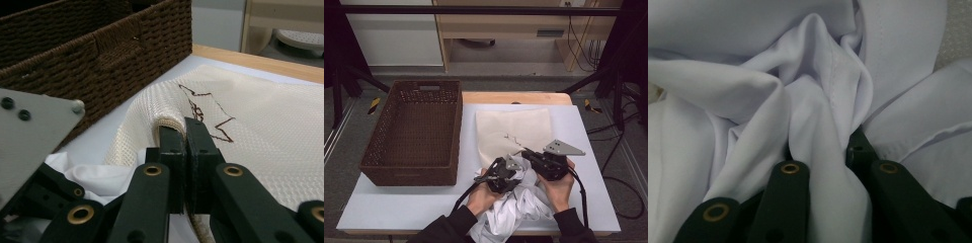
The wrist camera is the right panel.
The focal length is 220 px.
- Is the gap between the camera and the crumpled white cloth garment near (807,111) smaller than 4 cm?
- no
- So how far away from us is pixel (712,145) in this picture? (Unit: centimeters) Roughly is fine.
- approximately 10 cm
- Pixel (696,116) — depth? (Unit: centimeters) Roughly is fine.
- approximately 10 cm
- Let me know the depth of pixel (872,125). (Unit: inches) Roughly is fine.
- approximately 4 in
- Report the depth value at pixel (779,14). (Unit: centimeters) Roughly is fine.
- approximately 10 cm
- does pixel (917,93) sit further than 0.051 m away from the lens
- yes
